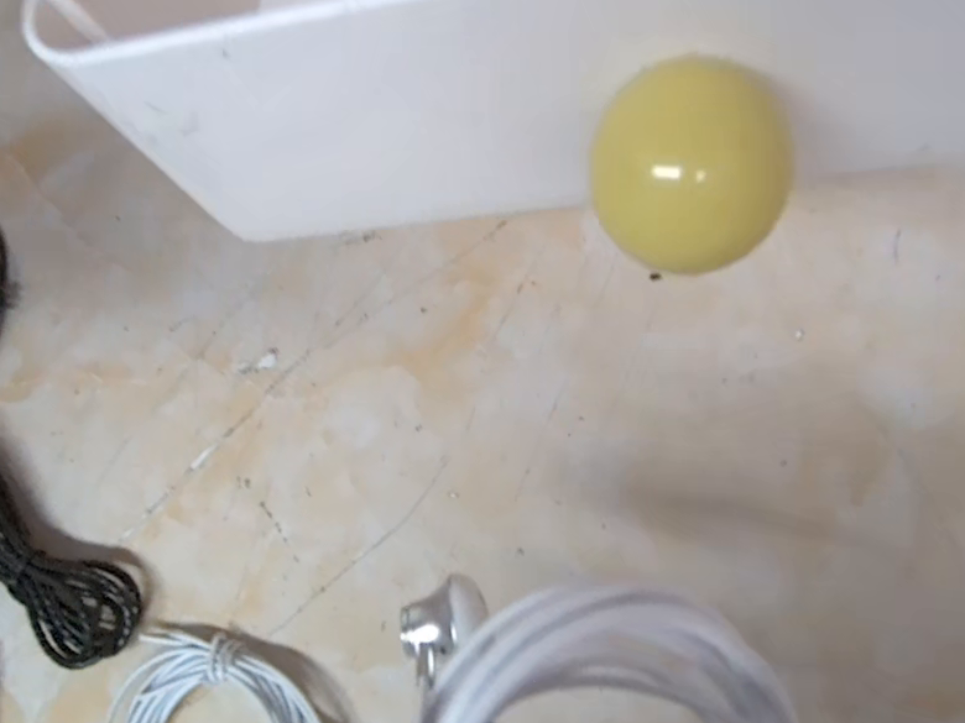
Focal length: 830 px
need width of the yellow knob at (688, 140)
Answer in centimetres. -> 2.7 centimetres
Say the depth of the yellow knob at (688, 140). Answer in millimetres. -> 113 millimetres
